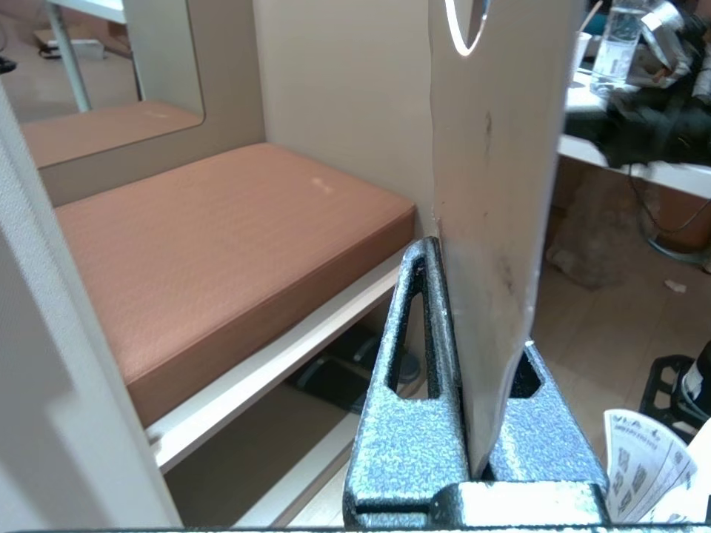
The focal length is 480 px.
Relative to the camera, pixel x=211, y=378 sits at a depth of 68cm.
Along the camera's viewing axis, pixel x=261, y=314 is 71cm out.
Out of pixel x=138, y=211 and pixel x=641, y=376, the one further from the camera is pixel x=641, y=376.
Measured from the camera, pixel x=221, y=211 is 88cm away.
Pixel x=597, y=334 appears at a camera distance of 139cm.
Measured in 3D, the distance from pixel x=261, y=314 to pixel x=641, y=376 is 111cm.
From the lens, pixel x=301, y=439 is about 103cm away.
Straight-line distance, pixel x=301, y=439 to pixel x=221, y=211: 50cm.
